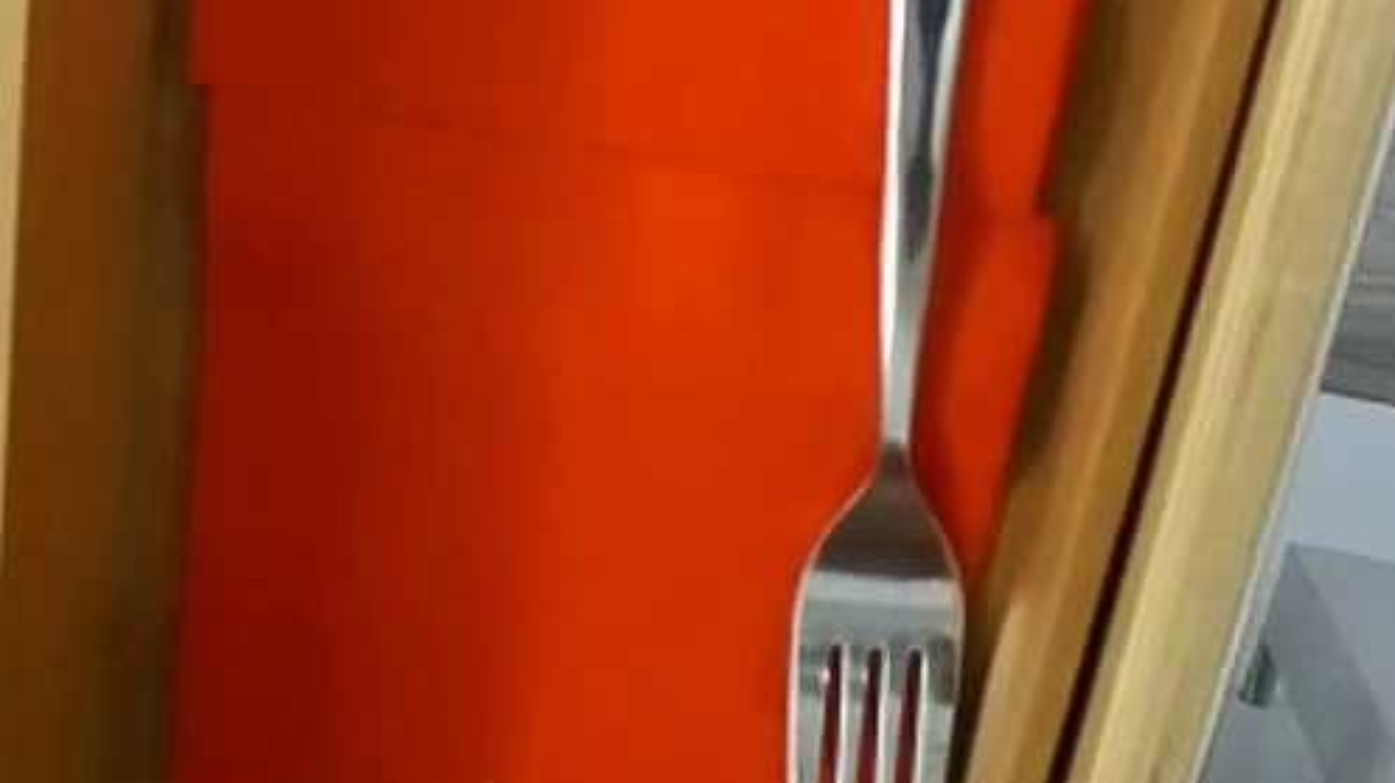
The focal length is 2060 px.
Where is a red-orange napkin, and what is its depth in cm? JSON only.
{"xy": [534, 335], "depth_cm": 32.3}
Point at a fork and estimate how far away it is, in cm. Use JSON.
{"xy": [885, 587], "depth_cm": 32.8}
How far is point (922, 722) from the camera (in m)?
0.331
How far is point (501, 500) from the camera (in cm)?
33.5
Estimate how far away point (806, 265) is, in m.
0.312
